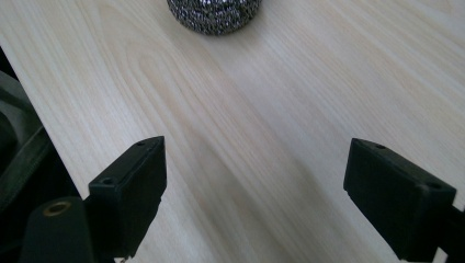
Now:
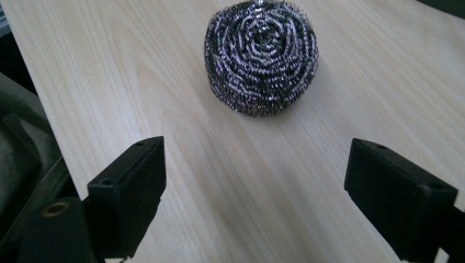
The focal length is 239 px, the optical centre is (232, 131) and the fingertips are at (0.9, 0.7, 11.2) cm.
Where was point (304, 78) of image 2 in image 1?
out of view
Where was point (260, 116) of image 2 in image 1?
[222, 35]
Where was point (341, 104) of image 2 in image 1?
[301, 18]
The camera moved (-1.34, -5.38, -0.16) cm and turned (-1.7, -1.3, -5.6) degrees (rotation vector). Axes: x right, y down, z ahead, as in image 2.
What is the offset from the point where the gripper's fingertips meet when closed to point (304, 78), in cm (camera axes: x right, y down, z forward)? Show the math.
In image 1: out of view, so can't triangulate
Estimated depth ≈ 11.8 cm
Right of the camera = (x − centre x) × depth ÷ focal length = (304 − 232) × 11.8 ÷ 239 = 3.6 cm
Down from the camera = (y − centre y) × depth ÷ focal length = (78 − 131) × 11.8 ÷ 239 = -2.6 cm
From the fingertips = (right, down, depth) − fingertips = (3.6, -2.6, 11.8) − (0.9, 0.7, 11.2) = (2.7, -3.3, 0.6) cm
If I closed now, would that point be between the fingertips? no
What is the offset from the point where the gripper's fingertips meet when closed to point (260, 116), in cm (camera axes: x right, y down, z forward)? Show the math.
In image 1: (222, 35)
Lens distortion: small
Without the rotation = (222, 35) rotated by (1.7, 1.3, 5.6) degrees = (237, 26)
Disparity in y = 26 − 116 = -90 px
Pixels from centre = 26 − 131 = -105 px
Depth = (focal length × move down − pixels from centre × move ahead) ÷ disparity = (239 × (-5.38) − (-105) × (-0.16)) ÷ (-90) = (-1285.82 − 16.8) ÷ (-90) = -1302.62 ÷ (-90) = 14.5 cm
Right of the camera = (x − centre x) × depth ÷ focal length = (260 − 232) × 14.5 ÷ 239 = 1.7 cm
Down from the camera = (y − centre y) × depth ÷ focal length = (116 − 131) × 14.5 ÷ 239 = -0.9 cm
From the fingertips = (right, down, depth) − fingertips = (1.7, -0.9, 14.5) − (0.9, 0.7, 11.2) = (0.8, -1.6, 3.3) cm
If I closed now, would that point be between the fingertips? no
